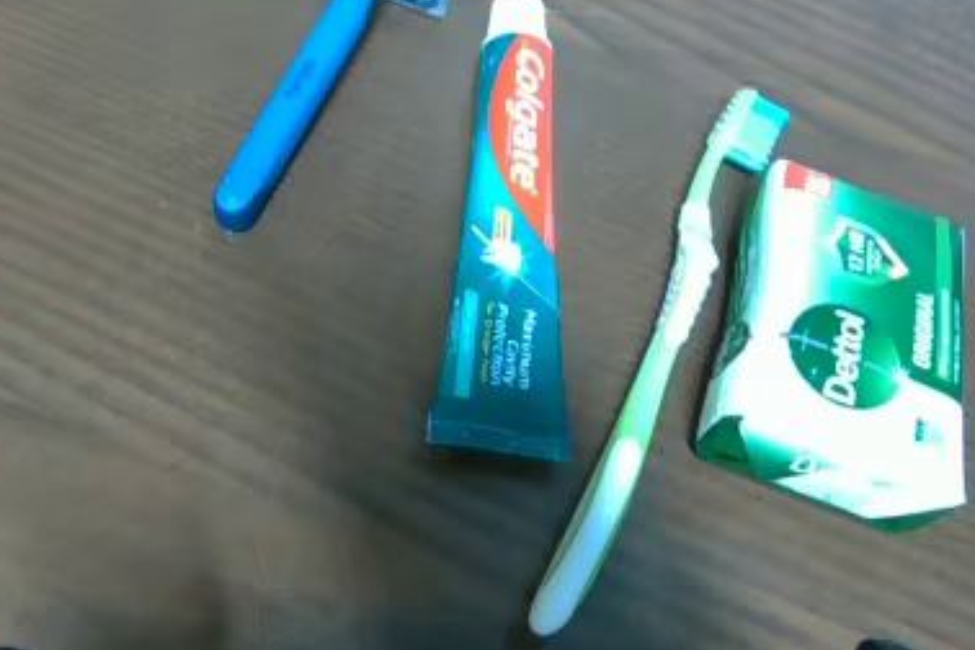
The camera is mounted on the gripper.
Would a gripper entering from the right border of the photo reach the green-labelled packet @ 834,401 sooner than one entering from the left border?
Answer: yes
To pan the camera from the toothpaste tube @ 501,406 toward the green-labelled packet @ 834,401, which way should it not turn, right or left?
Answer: left
